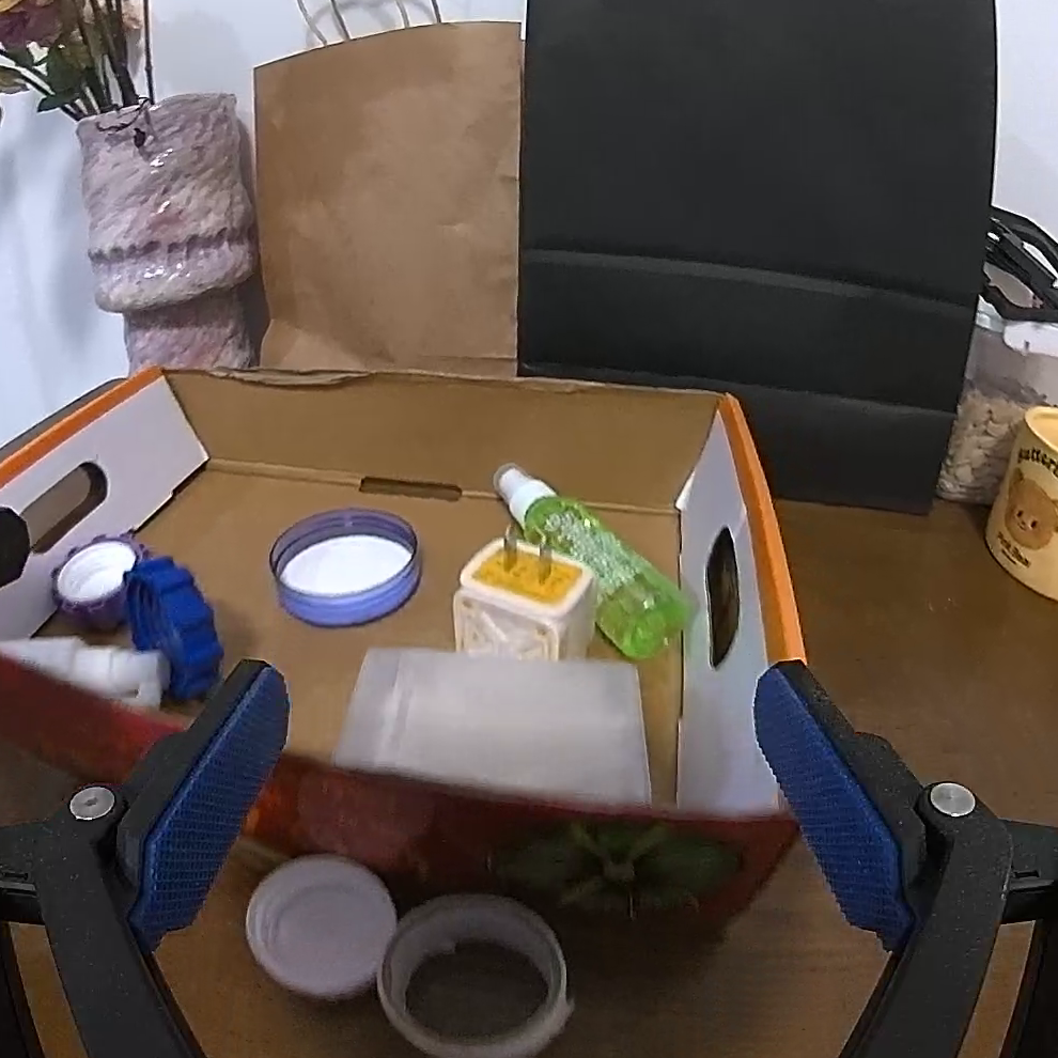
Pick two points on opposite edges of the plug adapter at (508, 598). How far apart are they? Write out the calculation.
Actual size ≈ 4.5 cm
Edge pixels: (455, 592), (593, 610)
Size in pixels = √((593 - 455)² + (610 - 592)²) = 139 px
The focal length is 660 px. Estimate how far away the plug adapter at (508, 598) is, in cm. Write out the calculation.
Distance from the camera = focal length × actual size / size in pixels = 660 × 4.5 / 139 = 21.4 cm
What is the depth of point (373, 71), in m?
0.348
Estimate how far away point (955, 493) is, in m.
0.344
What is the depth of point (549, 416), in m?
0.323
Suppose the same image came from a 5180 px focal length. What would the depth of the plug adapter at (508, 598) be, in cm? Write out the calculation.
Distance from the camera = focal length × actual size / size in pixels = 5180 × 4.5 / 139 = 167.7 cm
